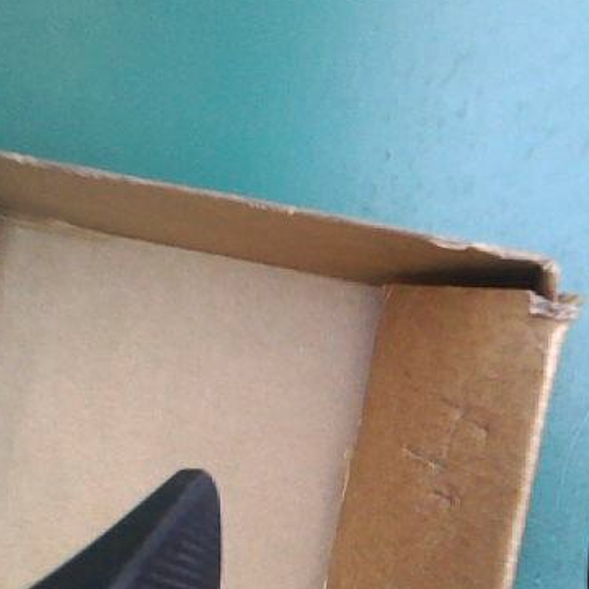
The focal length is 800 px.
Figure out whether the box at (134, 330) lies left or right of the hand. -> Left, as far as I can tell.
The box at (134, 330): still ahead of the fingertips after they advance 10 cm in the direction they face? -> Yes
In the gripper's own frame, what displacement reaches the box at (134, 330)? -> Move the gripper 10.4 cm to the left, 4.2 cm down and 18.9 cm forward.
